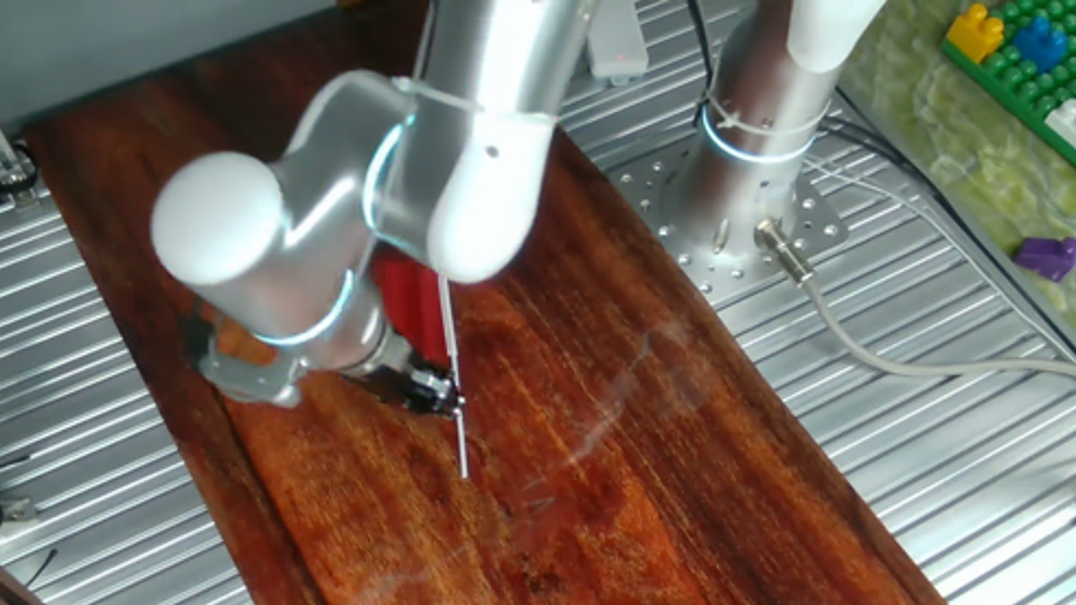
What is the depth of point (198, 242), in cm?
63.5
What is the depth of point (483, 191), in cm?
64.7
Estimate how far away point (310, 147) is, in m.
0.68
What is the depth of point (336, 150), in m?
0.68
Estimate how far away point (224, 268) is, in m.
0.66
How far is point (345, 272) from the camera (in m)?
0.77
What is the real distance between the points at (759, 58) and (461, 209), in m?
0.47
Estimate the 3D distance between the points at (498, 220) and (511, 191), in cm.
2.0
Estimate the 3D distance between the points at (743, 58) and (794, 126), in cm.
9.2
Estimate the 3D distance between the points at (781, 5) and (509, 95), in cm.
40.6
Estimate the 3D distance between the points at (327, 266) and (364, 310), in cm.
7.2
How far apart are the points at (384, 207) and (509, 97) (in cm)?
11.3
